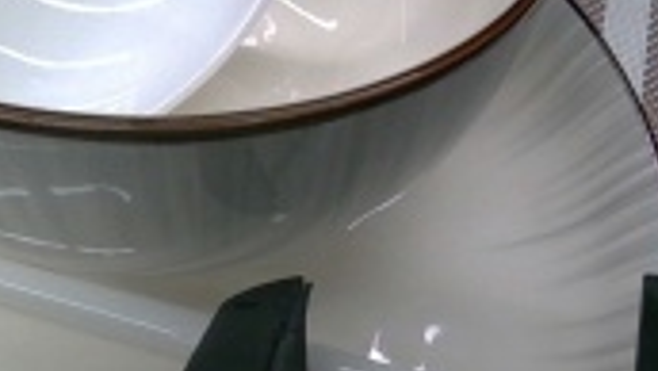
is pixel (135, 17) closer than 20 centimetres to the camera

Yes.

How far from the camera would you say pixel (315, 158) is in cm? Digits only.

9.0

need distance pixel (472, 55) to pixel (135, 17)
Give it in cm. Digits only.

7.0

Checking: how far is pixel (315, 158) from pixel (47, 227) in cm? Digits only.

3.1

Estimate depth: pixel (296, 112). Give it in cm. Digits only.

8.4

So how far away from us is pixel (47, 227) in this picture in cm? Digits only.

9.5

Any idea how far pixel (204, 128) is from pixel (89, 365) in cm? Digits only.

7.2

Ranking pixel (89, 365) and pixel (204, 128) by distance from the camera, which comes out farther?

pixel (89, 365)

